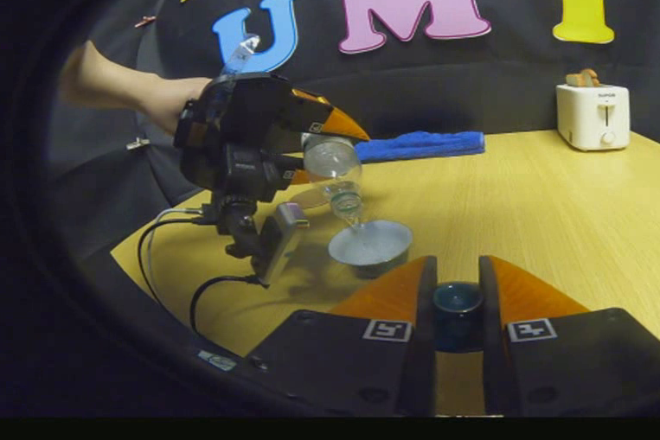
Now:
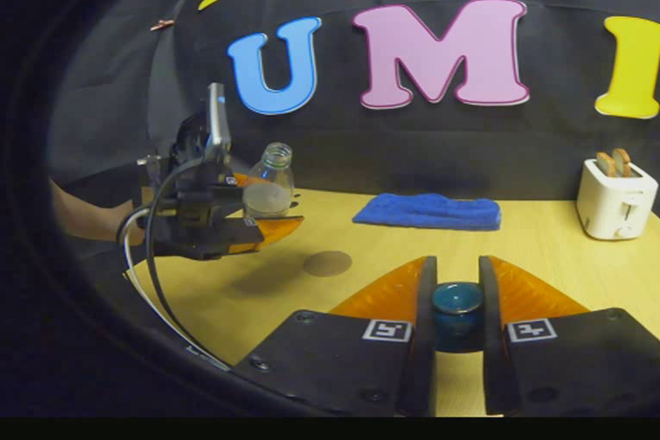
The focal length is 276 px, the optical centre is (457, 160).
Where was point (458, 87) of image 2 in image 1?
[426, 26]
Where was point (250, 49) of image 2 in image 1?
[234, 23]
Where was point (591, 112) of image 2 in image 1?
[551, 40]
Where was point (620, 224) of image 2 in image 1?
[603, 129]
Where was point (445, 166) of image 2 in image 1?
[423, 102]
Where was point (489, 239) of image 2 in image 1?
[476, 162]
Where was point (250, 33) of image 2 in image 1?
[234, 9]
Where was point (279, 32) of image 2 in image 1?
[262, 4]
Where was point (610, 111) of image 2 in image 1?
[568, 37]
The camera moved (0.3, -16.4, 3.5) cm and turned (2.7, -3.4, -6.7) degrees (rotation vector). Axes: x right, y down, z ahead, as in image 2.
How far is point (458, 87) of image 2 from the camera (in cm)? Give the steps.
In image 1: (426, 26)
Lens distortion: too large to triangulate
Depth by eye ≈ 60.0 cm
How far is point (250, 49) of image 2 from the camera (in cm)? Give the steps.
In image 1: (234, 23)
Lens distortion: too large to triangulate
Depth by eye ≈ 59.1 cm
